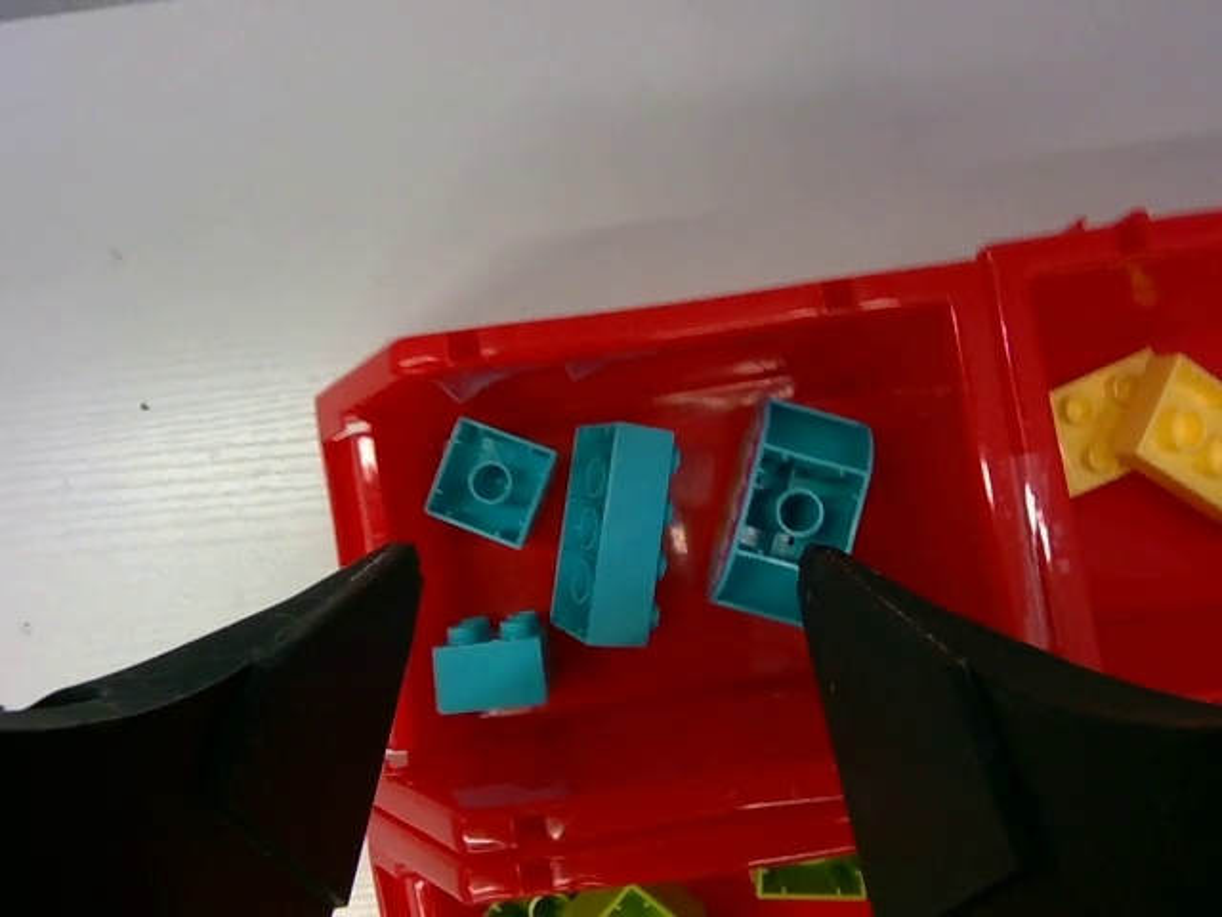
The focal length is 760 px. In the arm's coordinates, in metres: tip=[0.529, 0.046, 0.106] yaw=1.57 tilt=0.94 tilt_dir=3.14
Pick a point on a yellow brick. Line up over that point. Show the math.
Yellow brick: at (1169, 434)
Spot straight below the gripper: (609, 550)
Offset right in the picture ≈ 0.161 m
Offset up in the picture ≈ 0.030 m
Picture right, in the arm's axes = (cos(yaw), sin(yaw)) = (cos(1.57), sin(1.57)) = (0.001, 1.000)
Picture up, in the arm's axes = (-sin(yaw), cos(yaw)) = (-1.000, 0.001)
Move = offset right × picture right + offset up × picture up = 0.161 × (0.001, 1.000) + 0.030 × (-1.000, 0.001) = (-0.030, 0.161) m
New position = tip + move = (0.529, 0.046) + (-0.030, 0.161) = (0.499, 0.207) m
Length of the move = √((-0.030)² + 0.161²) = 0.164 m
Lined up to begin with (within 0.02 m)? 0.164 ≥ 0.02, so no
